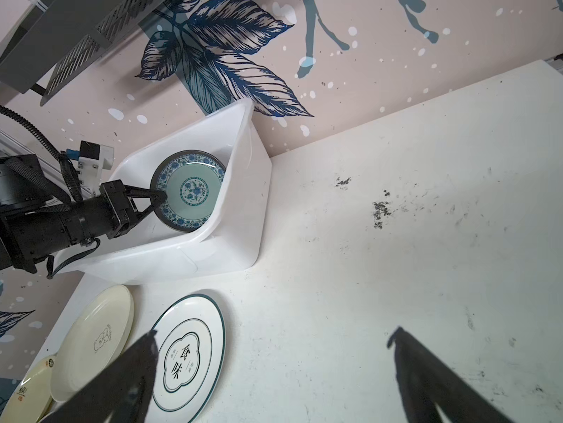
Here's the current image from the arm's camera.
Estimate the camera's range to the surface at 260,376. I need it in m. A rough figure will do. 0.31 meters
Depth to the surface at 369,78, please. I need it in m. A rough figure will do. 0.45 meters
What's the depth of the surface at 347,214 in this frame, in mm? 391 millimeters
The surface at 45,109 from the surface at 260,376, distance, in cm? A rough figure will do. 74 centimeters
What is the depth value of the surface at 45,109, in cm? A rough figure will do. 56 centimeters
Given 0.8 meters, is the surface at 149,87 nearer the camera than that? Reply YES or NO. YES
